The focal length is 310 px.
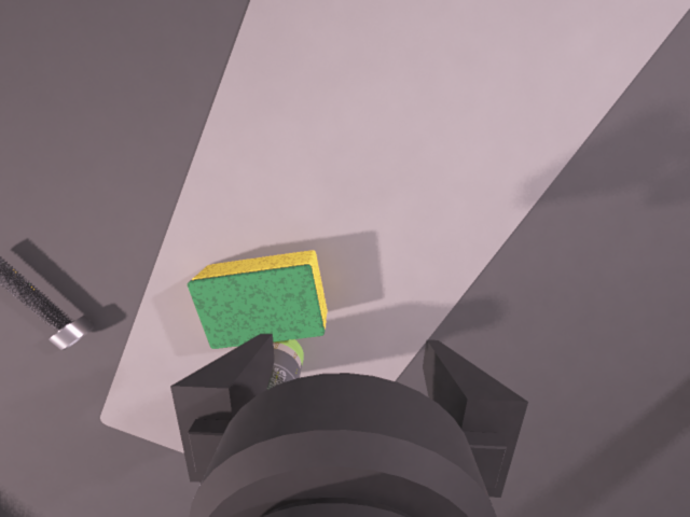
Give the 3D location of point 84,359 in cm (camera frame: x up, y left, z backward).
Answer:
(-10.2, 26.5, -31.0)

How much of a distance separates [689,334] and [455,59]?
13.46 inches

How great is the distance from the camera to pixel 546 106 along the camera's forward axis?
222 mm

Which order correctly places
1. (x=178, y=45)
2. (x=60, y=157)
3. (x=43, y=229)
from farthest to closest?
(x=43, y=229) > (x=60, y=157) > (x=178, y=45)

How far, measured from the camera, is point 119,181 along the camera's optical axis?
246 mm

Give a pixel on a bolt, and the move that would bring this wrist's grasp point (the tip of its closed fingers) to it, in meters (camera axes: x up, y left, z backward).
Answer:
(44, 307), offset (0.004, 0.265, -0.111)

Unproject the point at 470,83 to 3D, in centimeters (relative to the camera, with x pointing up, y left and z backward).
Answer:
(12.4, -8.9, -21.7)

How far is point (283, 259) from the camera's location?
0.823 feet

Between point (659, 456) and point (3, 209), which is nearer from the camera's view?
point (3, 209)

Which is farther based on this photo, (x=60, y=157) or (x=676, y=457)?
(x=676, y=457)

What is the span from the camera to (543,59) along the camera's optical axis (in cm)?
21.1

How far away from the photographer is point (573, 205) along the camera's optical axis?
9.85 inches

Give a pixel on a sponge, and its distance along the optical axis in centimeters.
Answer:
(260,298), 23.8 centimeters

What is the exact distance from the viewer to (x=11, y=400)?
0.331 m

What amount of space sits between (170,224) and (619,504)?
614 millimetres

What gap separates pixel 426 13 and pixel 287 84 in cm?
10.4

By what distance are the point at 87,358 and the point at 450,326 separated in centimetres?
36.4

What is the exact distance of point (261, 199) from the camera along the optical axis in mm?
248

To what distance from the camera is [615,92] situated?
218 millimetres
